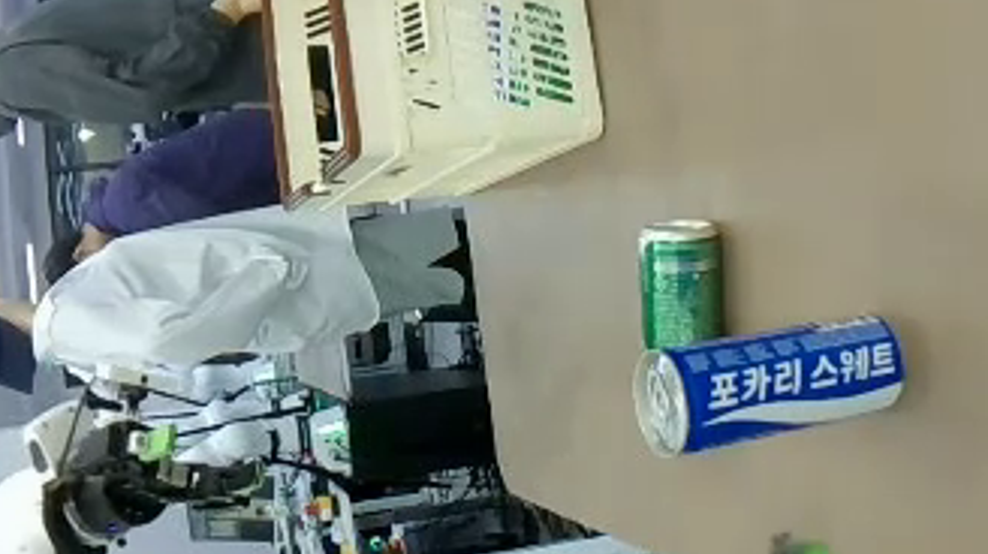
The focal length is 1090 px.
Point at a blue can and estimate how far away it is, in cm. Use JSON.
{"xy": [769, 389], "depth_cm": 50.2}
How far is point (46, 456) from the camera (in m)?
0.901
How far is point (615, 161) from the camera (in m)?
0.824
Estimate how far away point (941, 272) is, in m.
0.488
